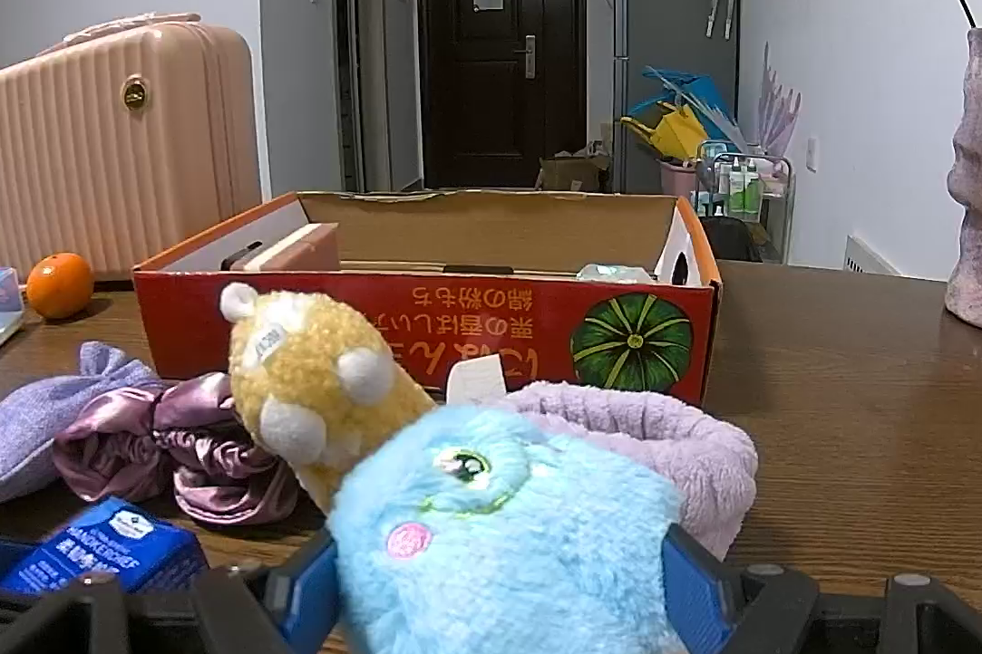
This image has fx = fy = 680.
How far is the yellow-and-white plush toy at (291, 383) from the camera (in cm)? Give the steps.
Real size ≈ 5.1 cm
Endpoints: (246, 427), (363, 316)
Apparent size = √((363 - 246)² + (427 - 316)²) = 161 px
Distance from the camera = focal length · real size / apparent size = 680 · 5.1 / 161 = 21.5 cm
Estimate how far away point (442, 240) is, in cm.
55.2
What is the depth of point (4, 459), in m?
0.238
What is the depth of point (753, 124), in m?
2.401
